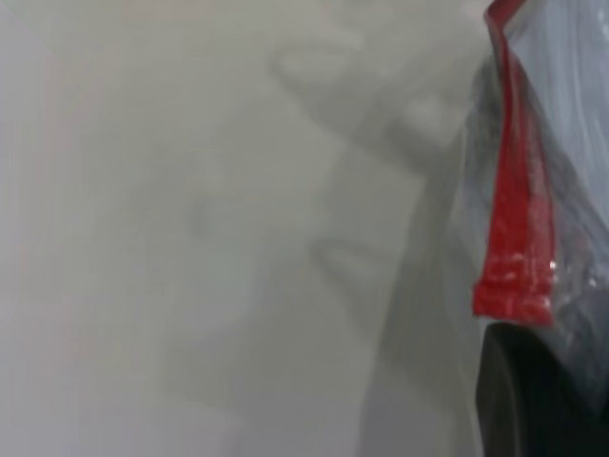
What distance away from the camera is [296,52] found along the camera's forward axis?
0.346 metres

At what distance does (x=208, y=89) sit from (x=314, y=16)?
84mm

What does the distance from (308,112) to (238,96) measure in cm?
4.2

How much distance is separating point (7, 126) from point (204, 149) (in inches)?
4.07

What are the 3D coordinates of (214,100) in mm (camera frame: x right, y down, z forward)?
(-54, -76, 329)

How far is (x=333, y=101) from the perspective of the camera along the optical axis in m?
0.328

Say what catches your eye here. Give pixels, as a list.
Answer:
- zipper (514, 238)

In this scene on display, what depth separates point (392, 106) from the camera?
0.323 meters

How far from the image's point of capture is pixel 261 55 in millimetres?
345

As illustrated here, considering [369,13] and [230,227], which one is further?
[369,13]

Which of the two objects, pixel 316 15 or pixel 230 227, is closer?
pixel 230 227

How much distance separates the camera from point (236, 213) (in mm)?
291

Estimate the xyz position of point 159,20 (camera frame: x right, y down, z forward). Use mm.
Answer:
(-92, -131, 357)

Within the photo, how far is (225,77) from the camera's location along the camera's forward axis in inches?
13.27

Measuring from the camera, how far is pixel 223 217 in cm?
29.0

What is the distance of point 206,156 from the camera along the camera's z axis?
1.016ft

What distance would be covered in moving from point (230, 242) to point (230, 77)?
0.109 m
